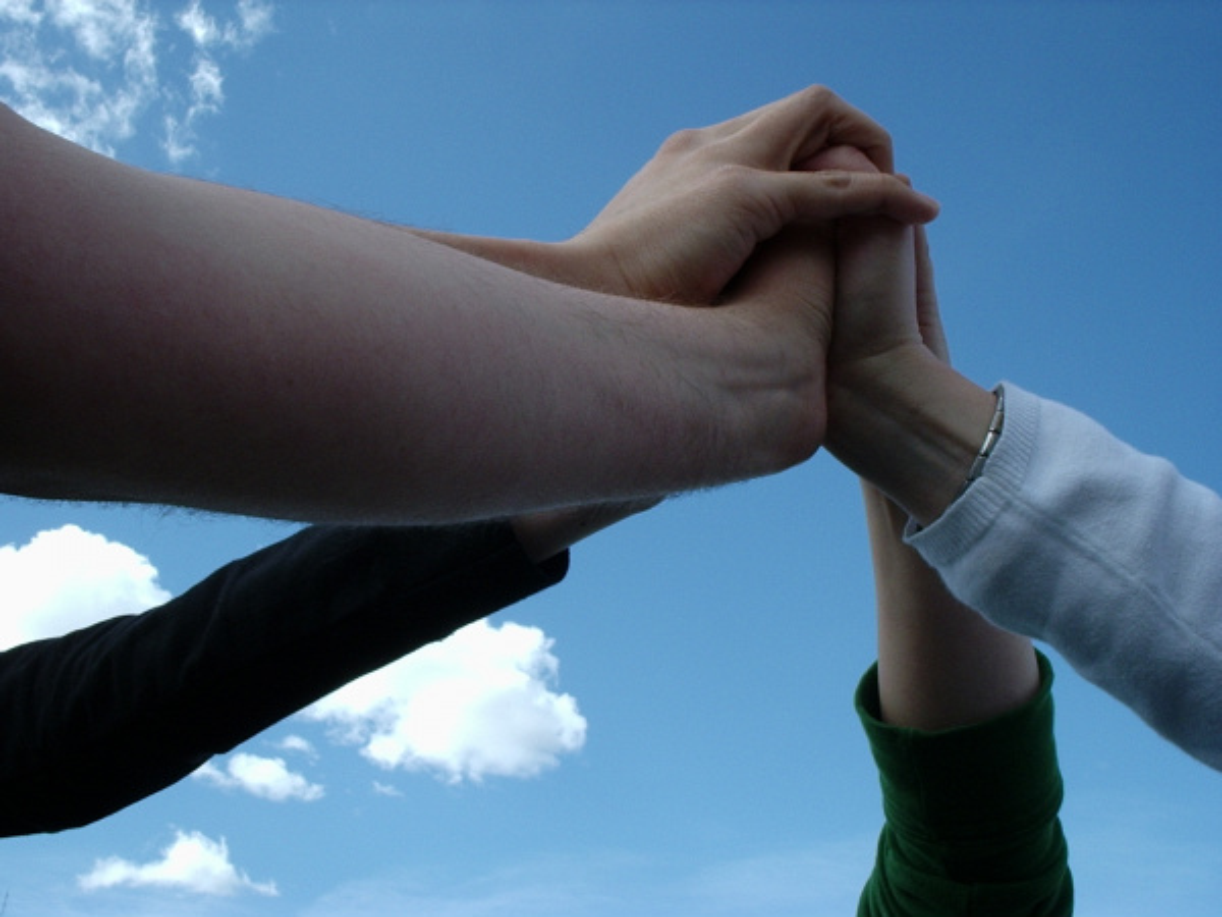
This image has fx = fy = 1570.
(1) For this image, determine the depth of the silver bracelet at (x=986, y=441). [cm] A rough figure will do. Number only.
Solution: 67
